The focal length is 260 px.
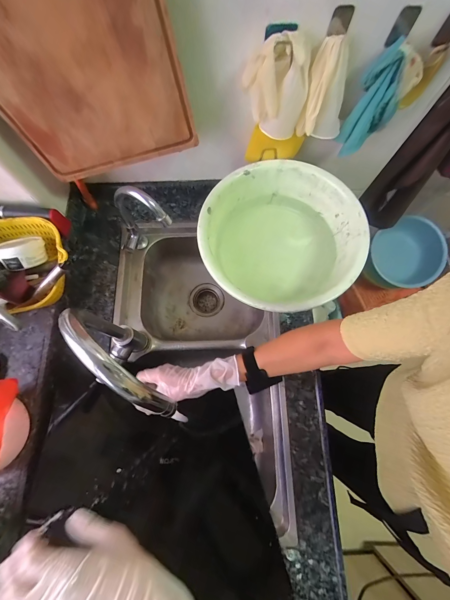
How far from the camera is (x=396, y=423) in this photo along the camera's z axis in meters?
0.45

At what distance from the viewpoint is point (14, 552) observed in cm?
27.0

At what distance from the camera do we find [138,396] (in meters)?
0.28

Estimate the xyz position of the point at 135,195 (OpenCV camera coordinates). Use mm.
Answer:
(-153, -178, 436)

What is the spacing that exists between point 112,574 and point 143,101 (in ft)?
1.96

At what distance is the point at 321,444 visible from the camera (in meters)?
0.53

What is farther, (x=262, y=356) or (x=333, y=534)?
(x=333, y=534)

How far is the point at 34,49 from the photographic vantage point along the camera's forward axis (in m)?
0.33

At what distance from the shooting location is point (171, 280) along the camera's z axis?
78.9 centimetres

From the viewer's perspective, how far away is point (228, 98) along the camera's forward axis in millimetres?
484

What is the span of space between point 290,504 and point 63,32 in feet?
2.73

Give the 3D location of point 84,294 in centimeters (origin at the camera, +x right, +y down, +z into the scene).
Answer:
(-32.8, -1.2, 59.5)

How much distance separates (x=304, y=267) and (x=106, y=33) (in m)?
0.52

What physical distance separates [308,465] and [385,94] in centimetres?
70.2

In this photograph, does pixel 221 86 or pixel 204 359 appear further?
pixel 204 359

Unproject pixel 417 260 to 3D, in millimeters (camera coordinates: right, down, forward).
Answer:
(763, -158, 1013)

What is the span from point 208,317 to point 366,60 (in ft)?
2.32

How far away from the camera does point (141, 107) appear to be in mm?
408

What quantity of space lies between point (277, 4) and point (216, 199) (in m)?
0.29

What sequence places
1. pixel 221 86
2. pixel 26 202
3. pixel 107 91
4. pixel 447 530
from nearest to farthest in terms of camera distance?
pixel 447 530 → pixel 107 91 → pixel 221 86 → pixel 26 202

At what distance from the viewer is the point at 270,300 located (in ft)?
1.94

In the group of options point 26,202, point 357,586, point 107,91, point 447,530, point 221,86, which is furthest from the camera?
point 357,586

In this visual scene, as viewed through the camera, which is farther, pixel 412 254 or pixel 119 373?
pixel 412 254
